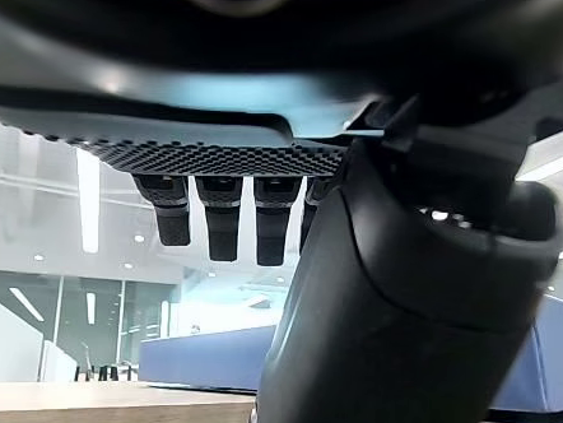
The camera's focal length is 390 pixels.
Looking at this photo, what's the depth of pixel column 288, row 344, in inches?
Pixel column 288, row 344 sits about 2.8in away.
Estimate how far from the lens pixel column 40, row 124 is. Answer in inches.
2.5in from the camera.
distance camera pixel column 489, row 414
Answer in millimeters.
Pixel column 489, row 414 sits about 138mm away.
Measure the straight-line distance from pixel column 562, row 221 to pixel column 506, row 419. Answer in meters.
Roughly 0.119m in a straight line.
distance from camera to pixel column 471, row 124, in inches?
Roughly 2.1in from the viewpoint.
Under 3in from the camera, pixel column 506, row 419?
No
